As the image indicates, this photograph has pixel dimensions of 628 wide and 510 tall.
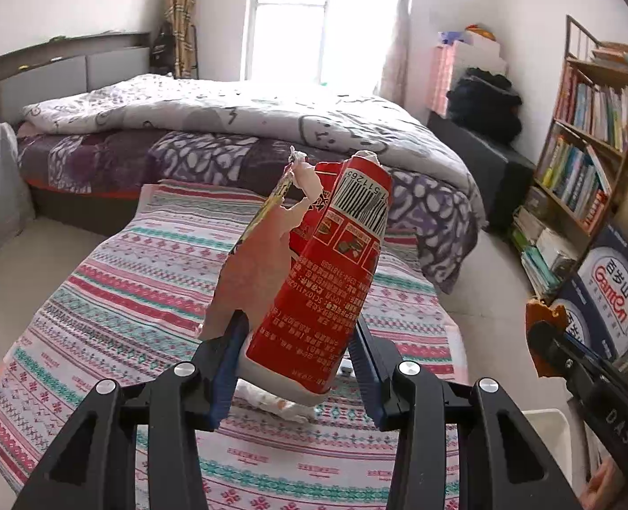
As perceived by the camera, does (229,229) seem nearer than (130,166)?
Yes

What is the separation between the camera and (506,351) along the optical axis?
654mm

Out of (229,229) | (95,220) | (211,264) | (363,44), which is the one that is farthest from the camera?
(363,44)

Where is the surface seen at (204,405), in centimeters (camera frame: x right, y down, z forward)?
(-2.9, 4.1, 6.1)

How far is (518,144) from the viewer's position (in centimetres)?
134.1

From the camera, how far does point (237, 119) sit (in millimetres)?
608

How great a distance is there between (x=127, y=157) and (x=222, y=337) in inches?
28.97

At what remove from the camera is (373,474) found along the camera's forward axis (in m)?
0.210

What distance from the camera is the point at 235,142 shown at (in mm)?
599

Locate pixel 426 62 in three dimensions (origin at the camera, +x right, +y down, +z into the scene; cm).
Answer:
(101.7, -166.8, 182.7)

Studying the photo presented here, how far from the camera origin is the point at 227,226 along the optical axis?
0.474 metres

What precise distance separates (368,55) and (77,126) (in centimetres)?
232.0

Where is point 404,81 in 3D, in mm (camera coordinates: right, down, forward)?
(821, -1506, 1964)

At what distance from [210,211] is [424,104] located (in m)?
2.364

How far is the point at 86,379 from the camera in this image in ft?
0.715

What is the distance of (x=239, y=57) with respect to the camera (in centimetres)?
205.6

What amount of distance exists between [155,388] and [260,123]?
65.6cm

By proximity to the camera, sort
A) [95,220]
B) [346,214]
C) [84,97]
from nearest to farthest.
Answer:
[346,214] < [95,220] < [84,97]

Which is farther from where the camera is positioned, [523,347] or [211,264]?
[523,347]

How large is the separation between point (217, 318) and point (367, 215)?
0.214 feet

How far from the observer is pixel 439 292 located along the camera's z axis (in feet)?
2.697

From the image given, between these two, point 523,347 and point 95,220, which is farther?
point 95,220

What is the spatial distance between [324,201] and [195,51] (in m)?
2.956
